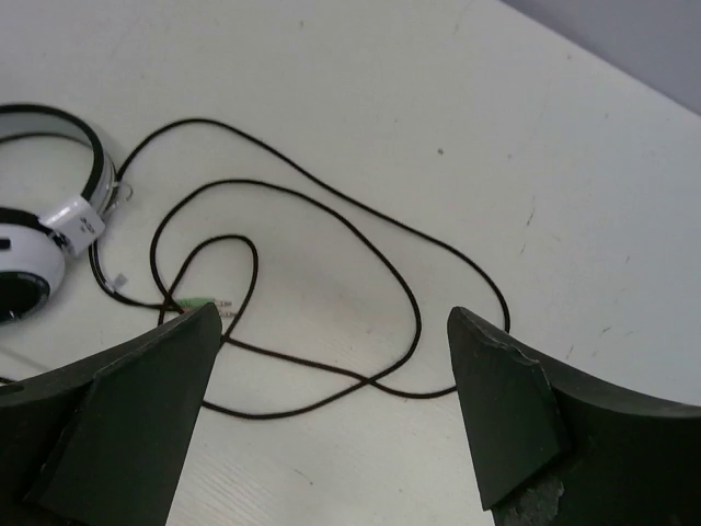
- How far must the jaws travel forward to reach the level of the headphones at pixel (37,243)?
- Around 12.6 centimeters.
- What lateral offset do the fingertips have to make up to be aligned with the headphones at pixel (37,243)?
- Left by 22.2 centimeters.
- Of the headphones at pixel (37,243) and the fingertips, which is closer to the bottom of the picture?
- The fingertips.
